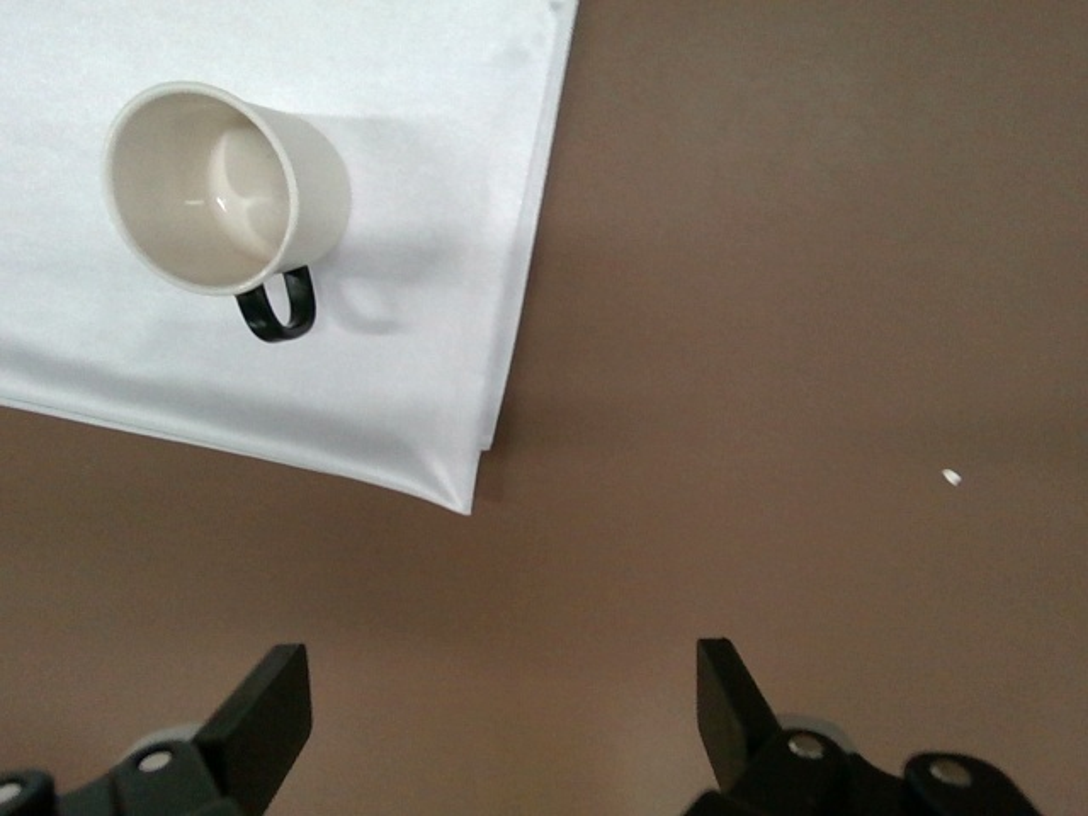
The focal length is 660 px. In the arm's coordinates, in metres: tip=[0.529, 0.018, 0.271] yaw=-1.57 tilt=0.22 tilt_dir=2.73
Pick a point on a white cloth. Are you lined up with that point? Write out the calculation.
White cloth: pixel (432, 94)
Going straight down, the gripper lands at: (563, 377)
Error right in the image ≈ -0.073 m
Error up in the image ≈ 0.161 m
Image right, in the arm's axes = (cos(yaw), sin(yaw)) = (cos(-1.57), sin(-1.57)) = (0.001, -1.000)
Image up, in the arm's axes = (-sin(yaw), cos(yaw)) = (1.000, 0.001)
Move = error right * image right + error up * image up = -0.073 * (0.001, -1.000) + 0.161 * (1.000, 0.001) = (0.161, 0.073) m
New position = tip + move = (0.529, 0.018) + (0.161, 0.073) = (0.690, 0.091) m
Distance to move = sqrt(0.161^2 + 0.073^2) = 0.177 m
Lined up (within 0.02 m)? 0.177 >= 0.02, so no
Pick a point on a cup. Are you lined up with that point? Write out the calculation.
Cup: pixel (228, 194)
Going straight down, the gripper lands at: (563, 377)
Error right in the image ≈ -0.201 m
Error up in the image ≈ 0.110 m
Image right, in the arm's axes = (cos(yaw), sin(yaw)) = (cos(-1.57), sin(-1.57)) = (0.001, -1.000)
Image up, in the arm's axes = (-sin(yaw), cos(yaw)) = (1.000, 0.001)
Move = error right * image right + error up * image up = -0.201 * (0.001, -1.000) + 0.110 * (1.000, 0.001) = (0.110, 0.201) m
New position = tip + move = (0.529, 0.018) + (0.110, 0.201) = (0.639, 0.219) m
Distance to move = sqrt(0.110^2 + 0.201^2) = 0.229 m
Lined up (within 0.02 m)? 0.229 >= 0.02, so no
